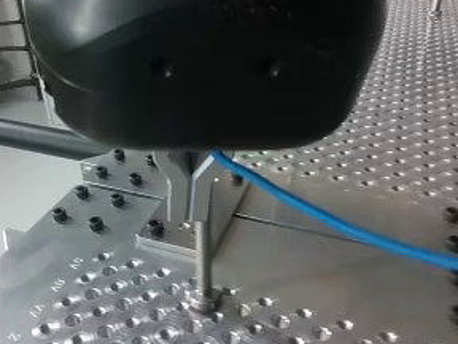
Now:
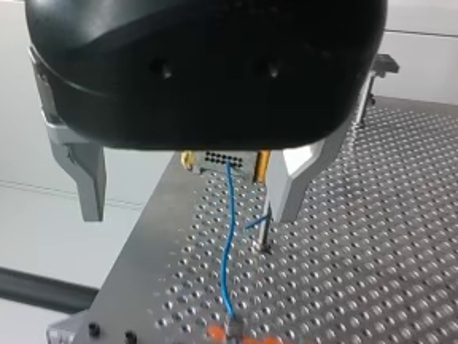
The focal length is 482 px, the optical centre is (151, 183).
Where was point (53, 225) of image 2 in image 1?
hidden
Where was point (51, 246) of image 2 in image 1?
hidden
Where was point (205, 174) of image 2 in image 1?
hidden
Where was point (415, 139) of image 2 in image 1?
out of view
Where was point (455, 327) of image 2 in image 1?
out of view
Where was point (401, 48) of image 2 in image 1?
out of view
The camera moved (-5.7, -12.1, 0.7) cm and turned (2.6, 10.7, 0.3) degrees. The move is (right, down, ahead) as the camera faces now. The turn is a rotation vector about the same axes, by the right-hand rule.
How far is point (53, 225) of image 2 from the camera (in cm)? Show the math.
Match in image 1: hidden, so can't triangulate
Depth ≈ 167.8 cm
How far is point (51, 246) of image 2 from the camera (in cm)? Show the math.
Match in image 1: hidden, so can't triangulate
Depth ≈ 158.3 cm
